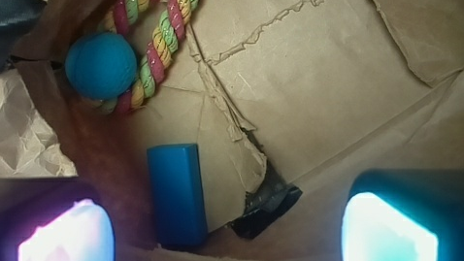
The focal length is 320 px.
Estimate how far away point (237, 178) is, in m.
0.217
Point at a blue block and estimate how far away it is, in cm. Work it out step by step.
Location: (172, 163)
Endpoints: (171, 144), (183, 245)
Size in the image = sqrt((183 - 171)**2 + (245 - 144)**2) = 102 px
Physical size ~ 6.8 cm
Distance = focal length * physical size / size in the image = 320 * 6.8 / 102 = 21.3 cm
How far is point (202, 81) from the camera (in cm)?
22.2
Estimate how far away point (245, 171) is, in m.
0.212
